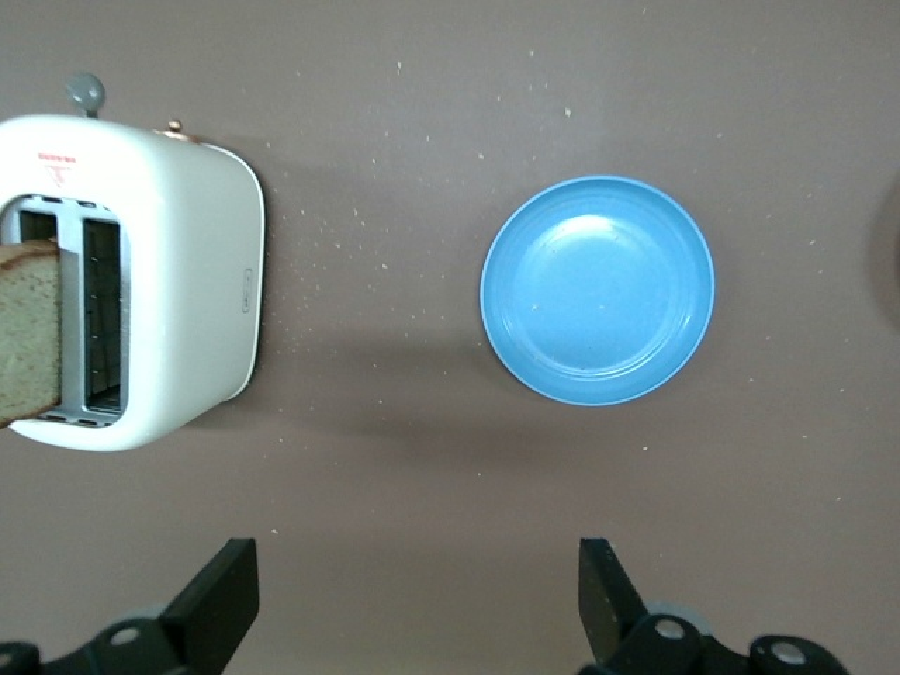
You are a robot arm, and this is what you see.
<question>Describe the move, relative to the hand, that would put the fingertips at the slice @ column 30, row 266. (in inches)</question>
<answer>Left 9.8 inches / up 3.7 inches / forward 6.8 inches</answer>
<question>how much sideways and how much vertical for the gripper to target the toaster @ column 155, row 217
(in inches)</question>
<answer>Left 7.0 inches / up 5.0 inches</answer>
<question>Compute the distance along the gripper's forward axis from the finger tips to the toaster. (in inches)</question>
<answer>7.4 inches</answer>
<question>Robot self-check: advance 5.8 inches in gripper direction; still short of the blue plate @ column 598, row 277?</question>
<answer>Yes</answer>
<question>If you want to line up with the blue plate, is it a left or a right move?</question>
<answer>Right</answer>
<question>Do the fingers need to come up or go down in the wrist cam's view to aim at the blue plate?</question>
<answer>Up</answer>
